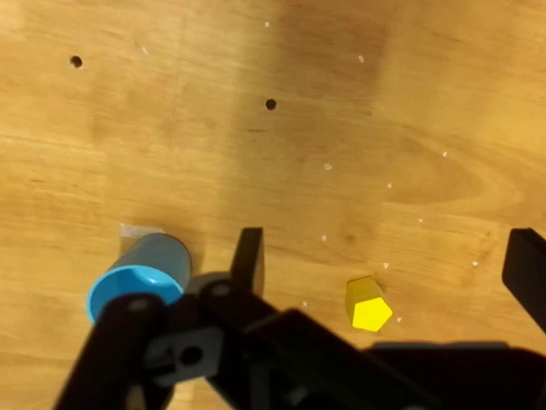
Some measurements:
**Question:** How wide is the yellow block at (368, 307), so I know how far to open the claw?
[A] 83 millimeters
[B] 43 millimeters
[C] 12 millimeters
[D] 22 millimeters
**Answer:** [B]

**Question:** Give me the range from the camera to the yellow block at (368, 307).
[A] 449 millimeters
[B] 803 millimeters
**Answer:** [A]

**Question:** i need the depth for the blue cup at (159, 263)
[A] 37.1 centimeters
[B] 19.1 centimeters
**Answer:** [A]

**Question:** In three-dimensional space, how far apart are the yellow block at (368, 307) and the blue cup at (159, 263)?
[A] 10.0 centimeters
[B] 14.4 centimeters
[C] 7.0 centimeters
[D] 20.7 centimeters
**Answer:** [D]

